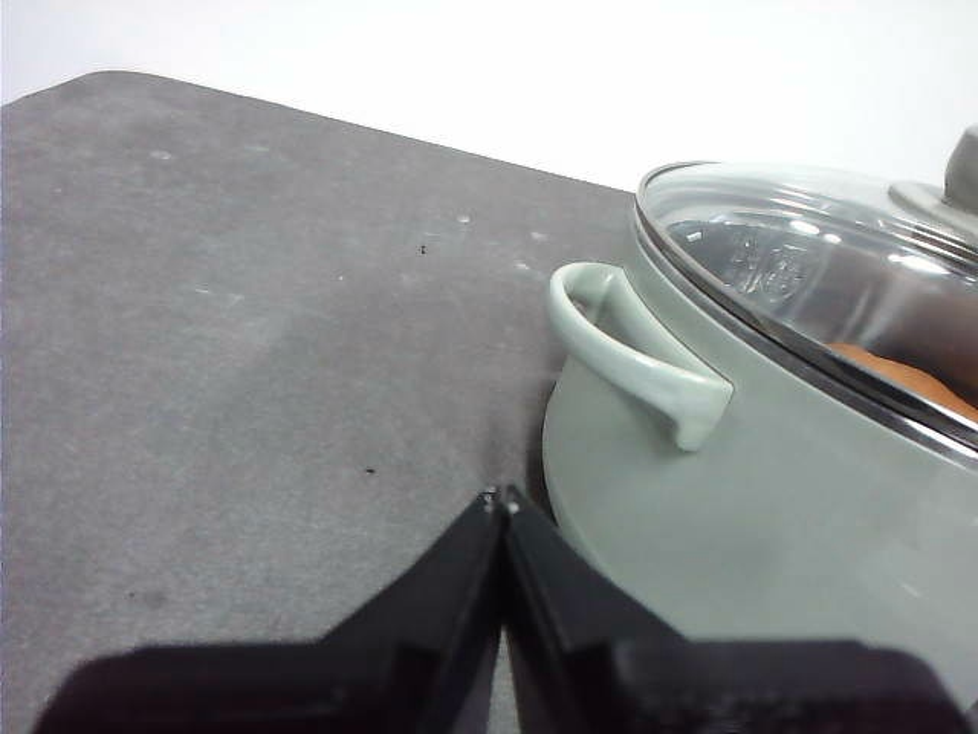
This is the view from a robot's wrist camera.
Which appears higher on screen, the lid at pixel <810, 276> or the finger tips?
The lid at pixel <810, 276>
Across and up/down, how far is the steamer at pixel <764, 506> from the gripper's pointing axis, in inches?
Right: 2.9 in, down: 1.3 in
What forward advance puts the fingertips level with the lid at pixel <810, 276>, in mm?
205 mm
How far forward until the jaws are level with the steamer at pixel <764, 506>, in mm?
53 mm
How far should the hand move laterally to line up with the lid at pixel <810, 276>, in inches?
Right: 5.7 in
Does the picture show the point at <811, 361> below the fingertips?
No
